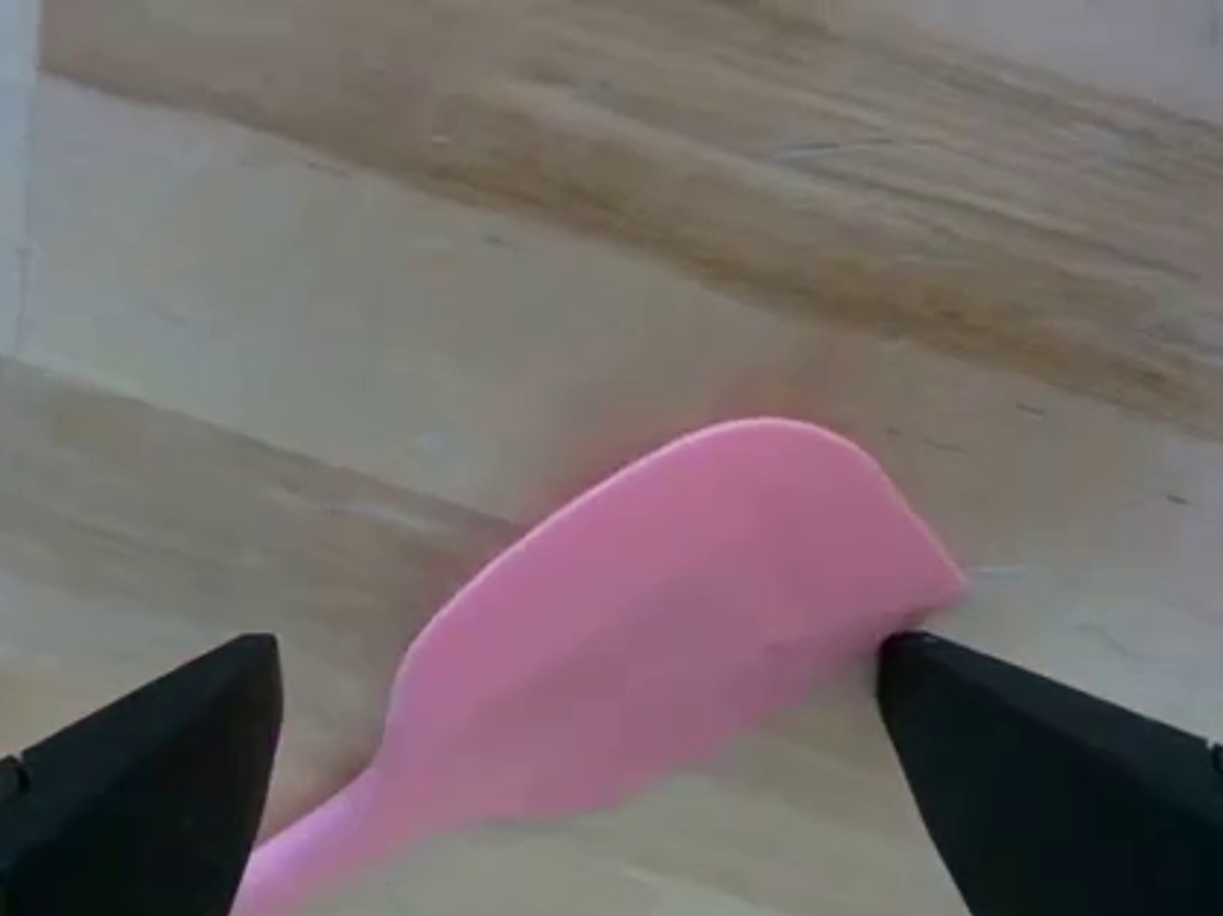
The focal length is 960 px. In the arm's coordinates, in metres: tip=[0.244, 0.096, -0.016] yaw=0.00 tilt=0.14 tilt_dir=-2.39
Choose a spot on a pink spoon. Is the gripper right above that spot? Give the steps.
Pink spoon: pixel (737, 567)
Where the gripper would land: (613, 687)
Offset right in the image ~ 0.011 m
Offset up in the image ~ 0.020 m
Image right, in the arm's axes = (cos(yaw), sin(yaw)) = (cos(0.00), sin(0.00)) = (1.000, 0.000)
Image up, in the arm's axes = (-sin(yaw), cos(yaw)) = (0.000, 1.000)
Move = offset right * image right + offset up * image up = 0.011 * (1.000, 0.000) + 0.020 * (0.000, 1.000) = (0.011, 0.020) m
Goal = tip + move = (0.244, 0.096) + (0.011, 0.020) = (0.255, 0.116) m
Distance to move = sqrt(0.011**2 + 0.020**2) = 0.023 m
Lined up (within 0.02 m)? 0.023 >= 0.02, so no
